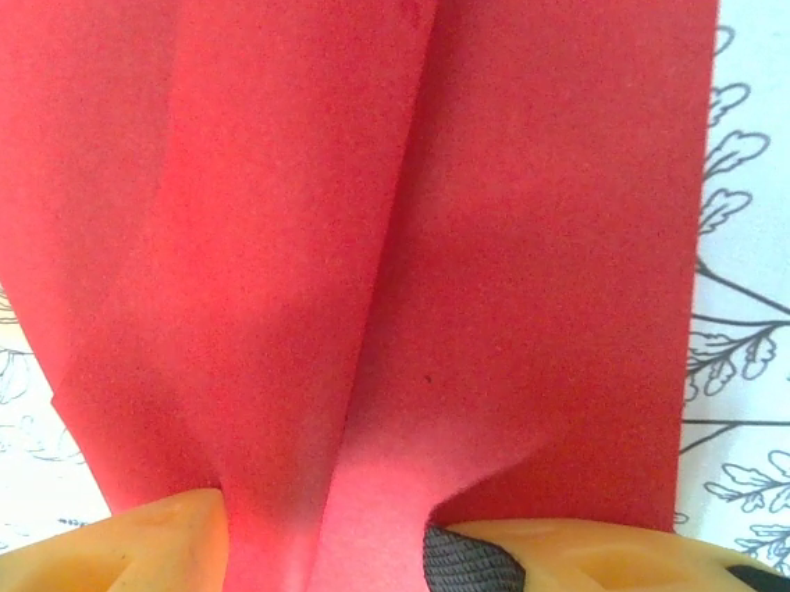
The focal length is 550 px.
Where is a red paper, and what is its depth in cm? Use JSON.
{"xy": [340, 236], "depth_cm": 5.9}
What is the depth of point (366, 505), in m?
0.076
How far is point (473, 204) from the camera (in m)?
0.055
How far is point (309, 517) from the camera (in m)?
0.080
